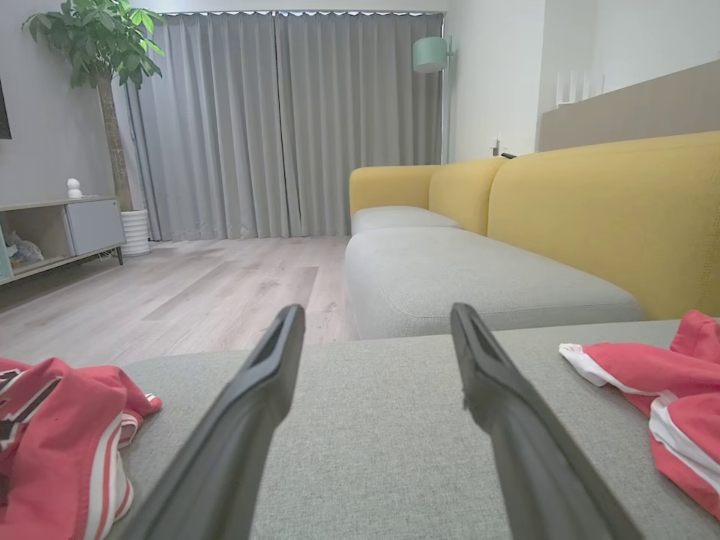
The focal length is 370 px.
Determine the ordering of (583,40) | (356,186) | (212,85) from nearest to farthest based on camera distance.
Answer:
(583,40)
(356,186)
(212,85)

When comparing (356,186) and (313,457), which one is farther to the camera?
(356,186)

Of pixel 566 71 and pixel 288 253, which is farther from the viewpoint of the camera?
pixel 288 253

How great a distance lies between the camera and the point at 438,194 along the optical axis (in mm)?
2620

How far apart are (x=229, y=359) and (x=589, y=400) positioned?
0.405m

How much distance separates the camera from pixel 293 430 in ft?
1.027

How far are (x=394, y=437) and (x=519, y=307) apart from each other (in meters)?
0.507

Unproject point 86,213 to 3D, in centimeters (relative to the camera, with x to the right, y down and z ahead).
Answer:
(-173.5, -35.9, 236.9)

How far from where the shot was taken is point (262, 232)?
150.14 inches

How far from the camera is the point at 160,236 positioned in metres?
3.753

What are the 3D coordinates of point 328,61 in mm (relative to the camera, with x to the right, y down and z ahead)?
(-290, -1960, 3514)

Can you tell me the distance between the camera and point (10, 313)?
1.762 metres

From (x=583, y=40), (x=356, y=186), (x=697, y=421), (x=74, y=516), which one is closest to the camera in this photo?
(x=74, y=516)

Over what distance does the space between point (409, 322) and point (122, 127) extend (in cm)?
384.1

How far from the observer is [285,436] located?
30.6cm

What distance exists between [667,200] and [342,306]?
128.2 cm

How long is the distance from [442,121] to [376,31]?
3.376ft

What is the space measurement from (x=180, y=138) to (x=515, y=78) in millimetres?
3014

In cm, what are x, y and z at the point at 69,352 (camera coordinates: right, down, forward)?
(-106.6, 30.1, 134.2)

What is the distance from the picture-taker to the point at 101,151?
309.4cm

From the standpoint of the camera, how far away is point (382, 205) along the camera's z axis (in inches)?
117.13

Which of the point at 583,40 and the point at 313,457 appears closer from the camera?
the point at 313,457

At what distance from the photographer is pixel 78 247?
7.488 ft
